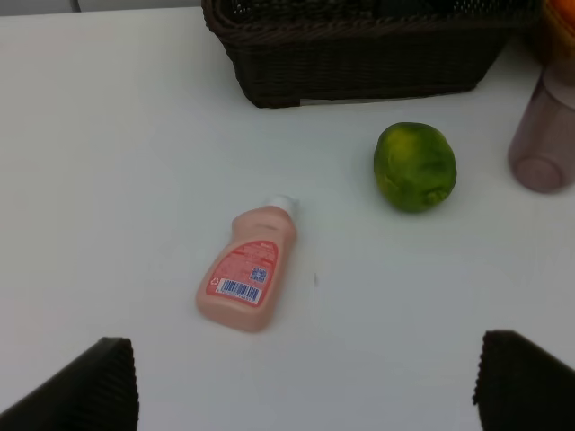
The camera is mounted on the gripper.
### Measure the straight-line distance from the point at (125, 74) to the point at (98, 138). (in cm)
9.3

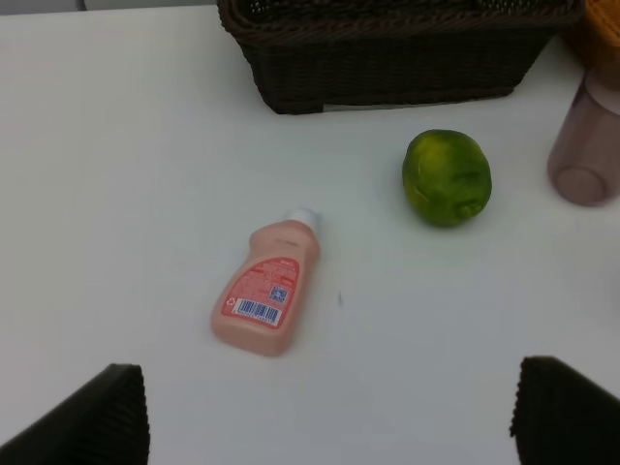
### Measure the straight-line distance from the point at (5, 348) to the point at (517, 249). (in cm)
36.9

